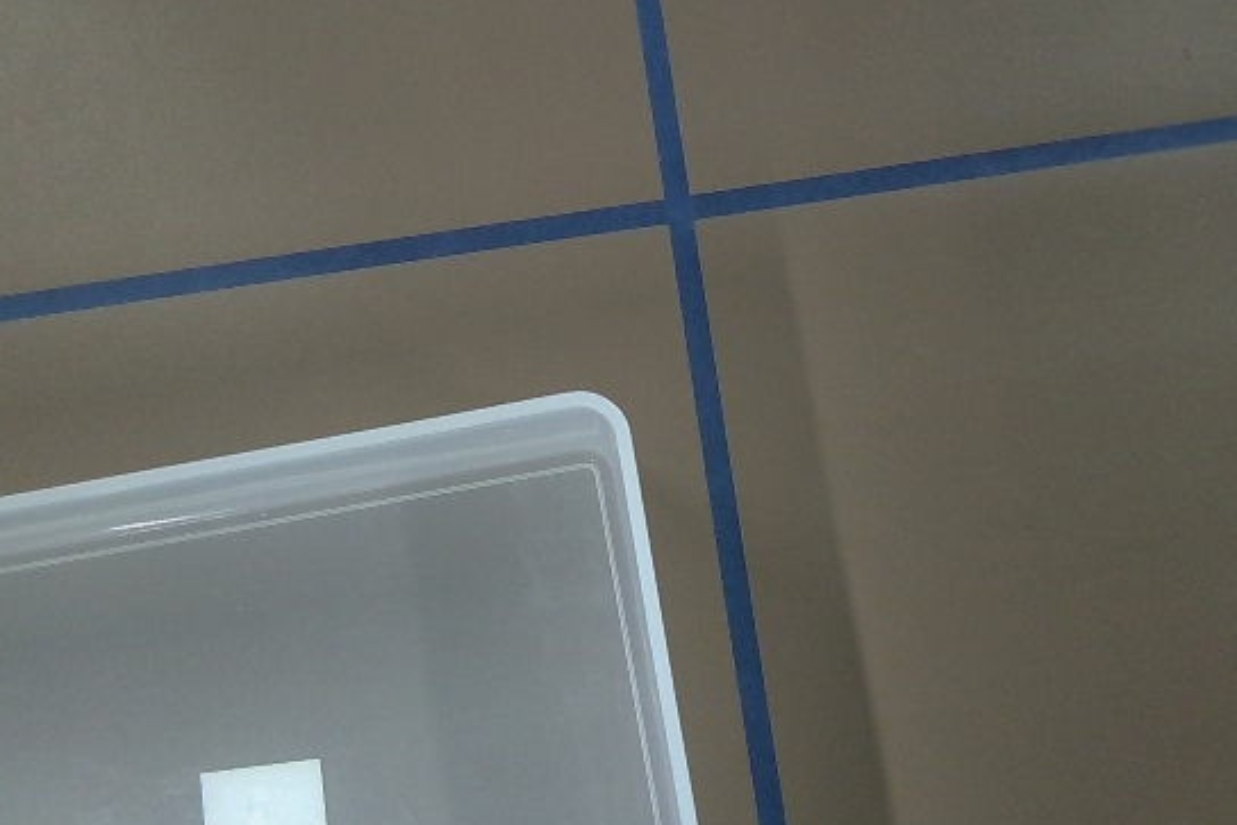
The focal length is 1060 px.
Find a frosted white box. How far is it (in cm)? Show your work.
Position in the image: (264, 817)
Opposite edges: (202, 821), (324, 807)
Size in the image = sqrt((324 - 202)**2 + (821 - 807)**2) = 123 px
True size ~ 4.5 cm
Distance = focal length * true size / size in the image = 1060 * 4.5 / 123 = 38.8 cm
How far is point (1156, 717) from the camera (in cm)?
39.2
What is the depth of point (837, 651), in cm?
39.6
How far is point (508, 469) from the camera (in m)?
0.403
